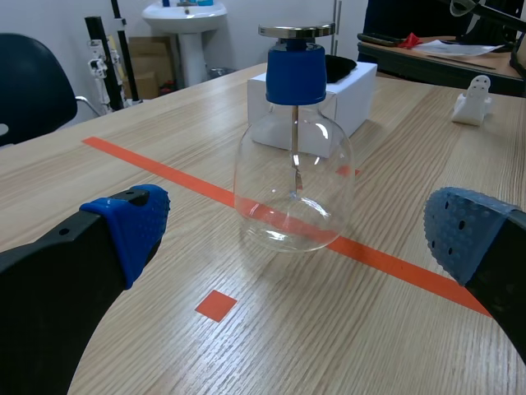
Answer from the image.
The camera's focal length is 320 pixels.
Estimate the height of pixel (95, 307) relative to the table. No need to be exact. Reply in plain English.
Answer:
Relative to the table, the height of pixel (95, 307) is 11 cm.
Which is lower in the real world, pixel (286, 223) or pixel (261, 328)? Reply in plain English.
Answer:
The one that's lower is pixel (261, 328).
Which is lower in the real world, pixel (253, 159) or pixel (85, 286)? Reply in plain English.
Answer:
The one that's lower is pixel (253, 159).
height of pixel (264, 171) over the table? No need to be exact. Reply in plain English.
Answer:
Relative to the table, the height of pixel (264, 171) is 7 cm.
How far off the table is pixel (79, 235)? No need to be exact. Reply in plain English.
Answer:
Measured up from the table, pixel (79, 235) is at 13 cm.
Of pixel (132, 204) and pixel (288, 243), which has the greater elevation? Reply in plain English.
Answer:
The one that's higher is pixel (132, 204).
